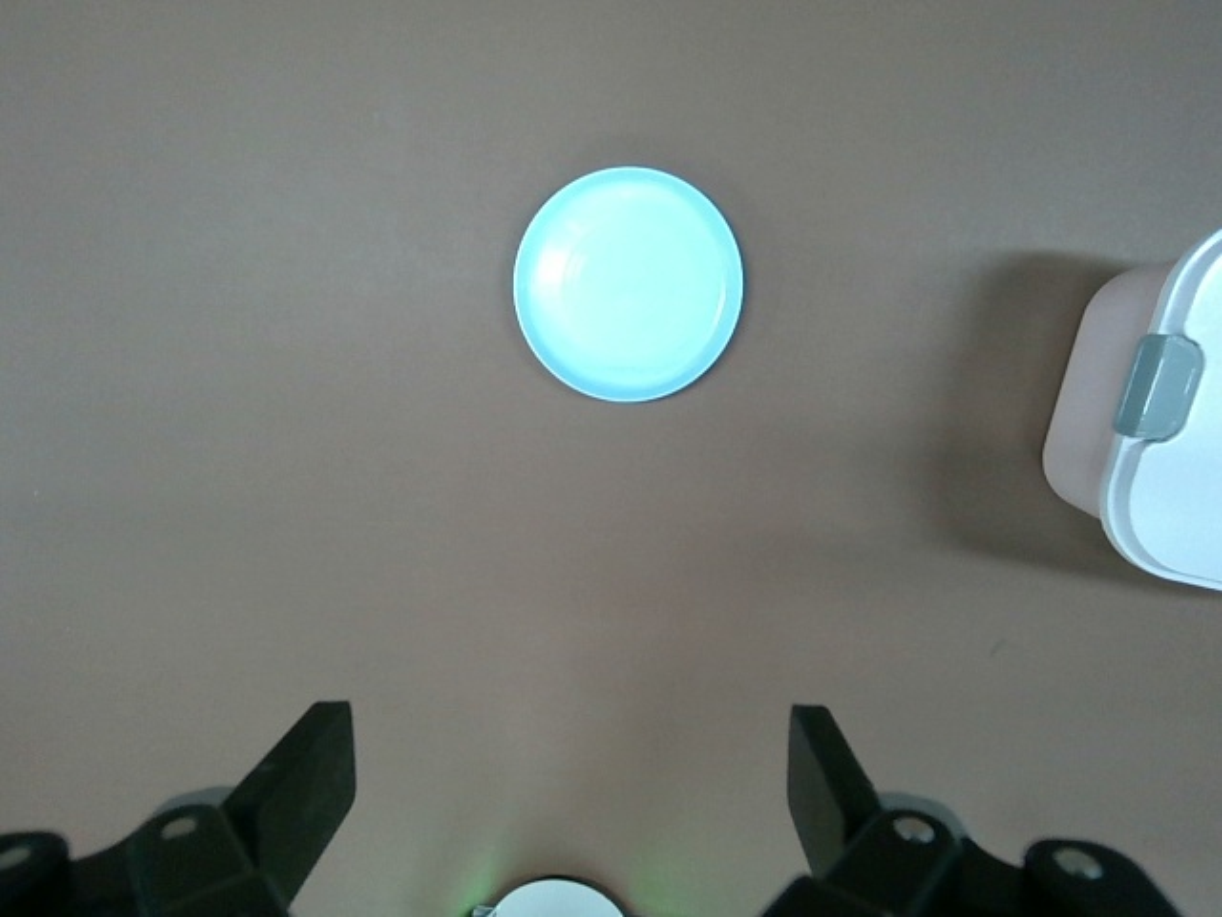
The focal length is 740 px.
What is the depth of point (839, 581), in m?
0.651
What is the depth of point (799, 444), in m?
0.631
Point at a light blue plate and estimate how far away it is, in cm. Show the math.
Location: (631, 262)
Endpoints: (628, 167), (628, 400)
Span in pixels = 400 - 167 = 233 px
Physical span ≈ 18.5 cm
Distance from the camera = focal length * physical span / span in pixels = 740 * 18.5 / 233 = 58.8 cm
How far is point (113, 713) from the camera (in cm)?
71.1
